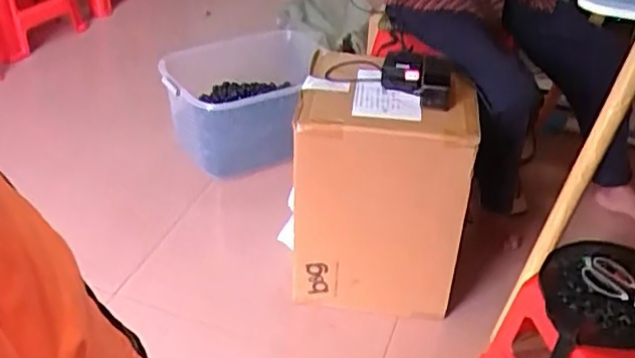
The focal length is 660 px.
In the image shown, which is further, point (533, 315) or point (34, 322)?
point (533, 315)

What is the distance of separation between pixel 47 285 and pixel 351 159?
1.08 metres

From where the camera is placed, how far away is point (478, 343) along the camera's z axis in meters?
1.36

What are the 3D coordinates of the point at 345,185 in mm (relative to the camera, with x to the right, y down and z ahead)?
(57, 13, 1341)

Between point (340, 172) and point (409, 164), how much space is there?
17.3 cm

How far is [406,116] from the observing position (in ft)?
4.11

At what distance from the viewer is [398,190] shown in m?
1.28

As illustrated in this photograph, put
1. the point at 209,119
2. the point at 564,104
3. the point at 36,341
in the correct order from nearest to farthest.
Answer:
the point at 36,341, the point at 209,119, the point at 564,104

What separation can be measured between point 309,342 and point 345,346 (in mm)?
91

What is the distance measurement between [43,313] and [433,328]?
4.246 feet

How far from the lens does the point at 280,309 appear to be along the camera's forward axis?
1.59 metres

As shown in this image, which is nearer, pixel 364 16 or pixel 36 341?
pixel 36 341

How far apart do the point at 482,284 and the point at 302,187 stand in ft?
1.74

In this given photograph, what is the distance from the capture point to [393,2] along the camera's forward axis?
1.86 metres

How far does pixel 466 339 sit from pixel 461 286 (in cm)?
25.5

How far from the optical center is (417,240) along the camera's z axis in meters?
1.37

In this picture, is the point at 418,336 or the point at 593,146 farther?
the point at 418,336

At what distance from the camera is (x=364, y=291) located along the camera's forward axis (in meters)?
1.45

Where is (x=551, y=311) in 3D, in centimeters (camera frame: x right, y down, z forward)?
(39.1, 22.1, 109.6)

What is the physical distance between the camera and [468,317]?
1.49 m

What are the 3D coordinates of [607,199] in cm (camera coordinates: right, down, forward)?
(78.5, 5.6, 177.7)

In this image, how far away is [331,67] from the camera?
1461 millimetres

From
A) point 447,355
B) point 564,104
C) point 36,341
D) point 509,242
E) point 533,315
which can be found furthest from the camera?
point 564,104
